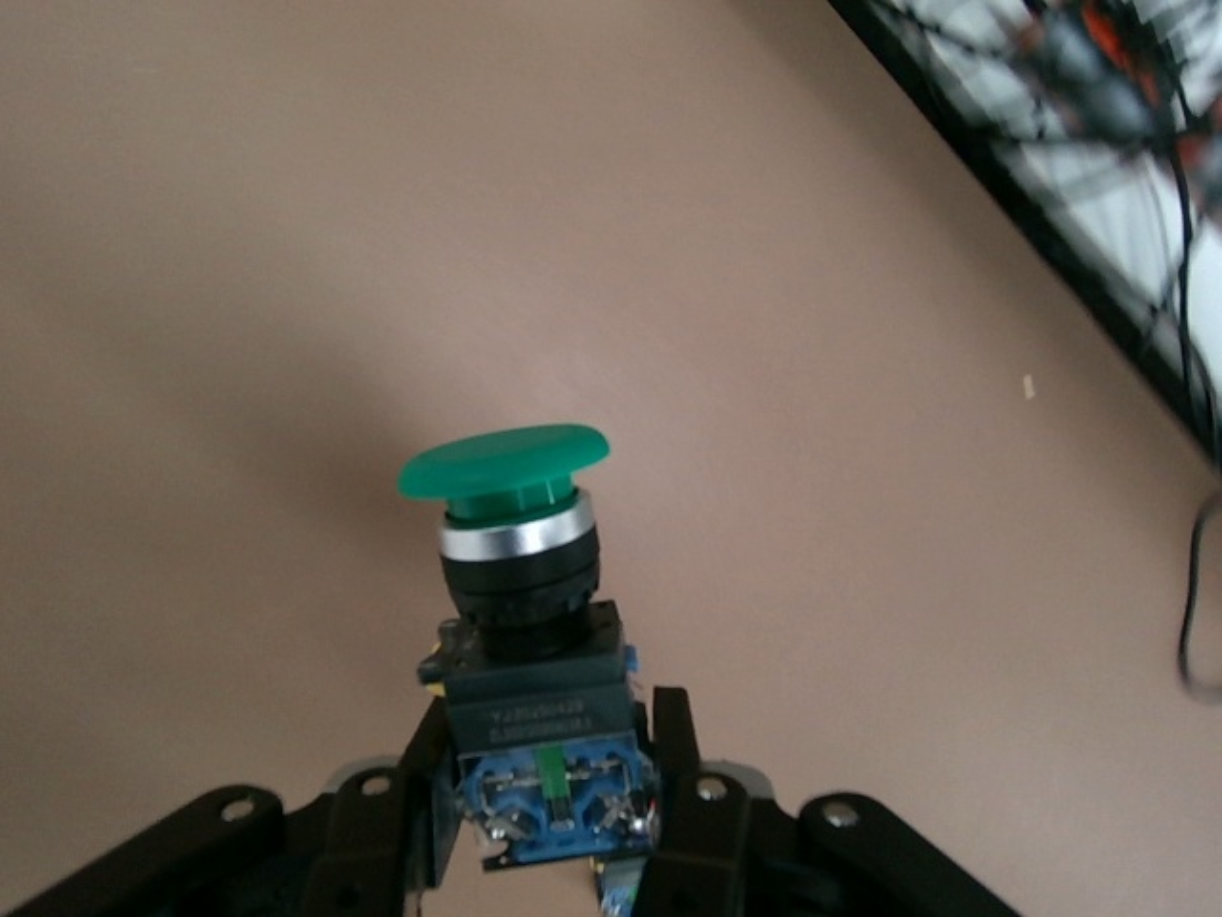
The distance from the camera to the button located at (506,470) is 13.3cm.
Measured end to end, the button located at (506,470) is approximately 3.5cm.
